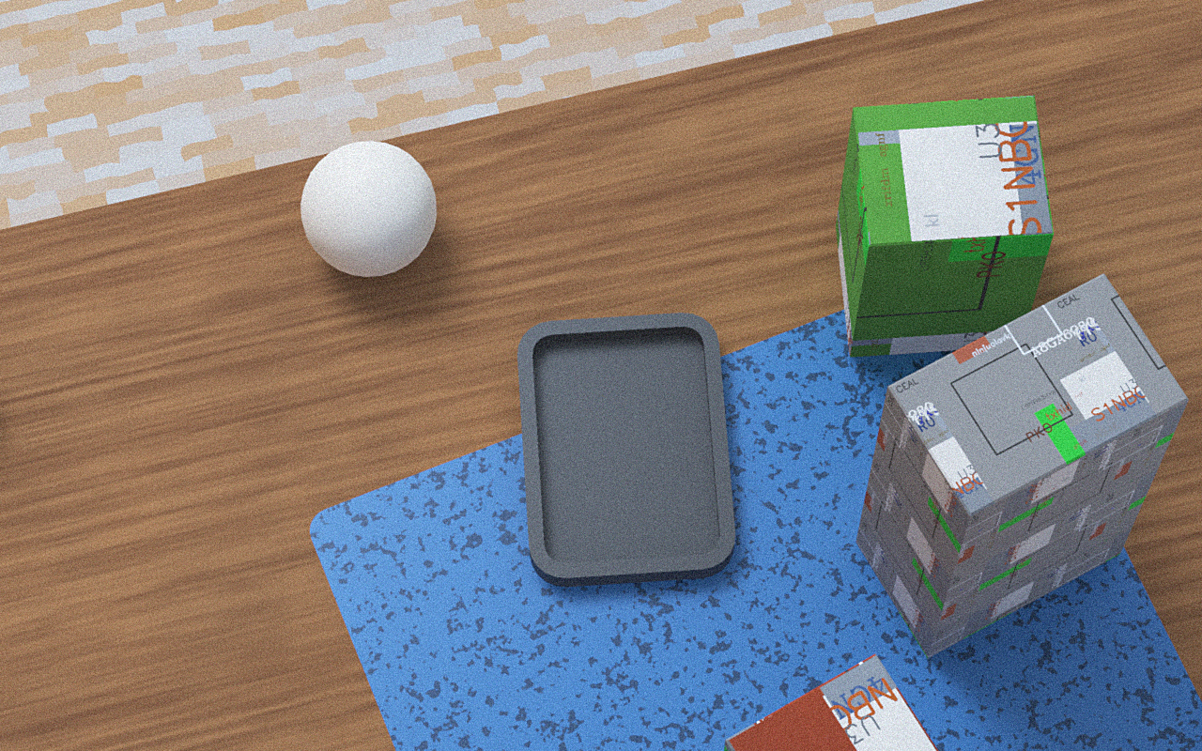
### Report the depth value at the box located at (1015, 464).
113cm

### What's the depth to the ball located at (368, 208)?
130cm

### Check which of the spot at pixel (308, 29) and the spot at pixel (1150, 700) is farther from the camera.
the spot at pixel (308, 29)

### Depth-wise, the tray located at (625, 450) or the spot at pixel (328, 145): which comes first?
the tray located at (625, 450)

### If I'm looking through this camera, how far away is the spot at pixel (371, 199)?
130cm

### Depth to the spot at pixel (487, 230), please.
135cm

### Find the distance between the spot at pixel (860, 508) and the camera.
131cm

